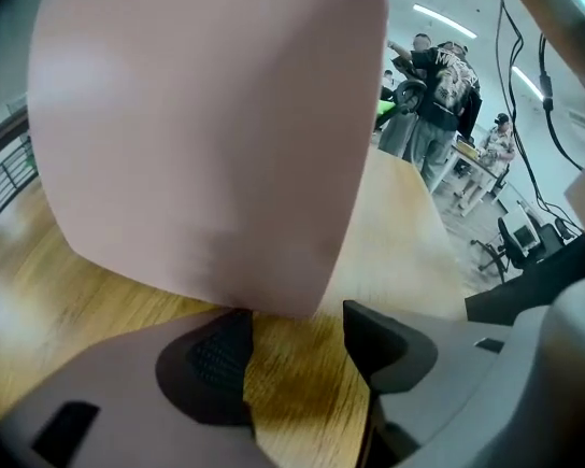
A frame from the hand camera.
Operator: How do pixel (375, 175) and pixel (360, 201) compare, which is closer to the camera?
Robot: Pixel (360, 201).
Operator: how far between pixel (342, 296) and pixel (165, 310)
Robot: 151 millimetres.
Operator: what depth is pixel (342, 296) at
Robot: 139 millimetres.
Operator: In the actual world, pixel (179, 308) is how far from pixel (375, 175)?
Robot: 346 millimetres.
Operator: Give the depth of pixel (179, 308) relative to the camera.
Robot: 123 millimetres.
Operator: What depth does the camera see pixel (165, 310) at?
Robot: 107 millimetres.
